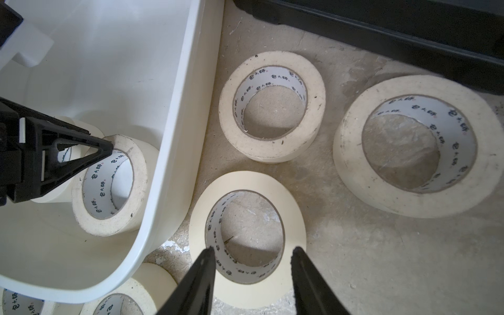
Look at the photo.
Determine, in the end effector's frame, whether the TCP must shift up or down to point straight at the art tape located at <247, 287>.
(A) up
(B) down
(B) down
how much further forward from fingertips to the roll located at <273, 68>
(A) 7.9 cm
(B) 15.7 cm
(B) 15.7 cm
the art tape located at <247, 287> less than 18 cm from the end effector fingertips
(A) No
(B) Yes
(B) Yes
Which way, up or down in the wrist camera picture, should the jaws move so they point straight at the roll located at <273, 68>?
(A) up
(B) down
(A) up
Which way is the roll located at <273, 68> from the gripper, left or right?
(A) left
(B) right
(B) right
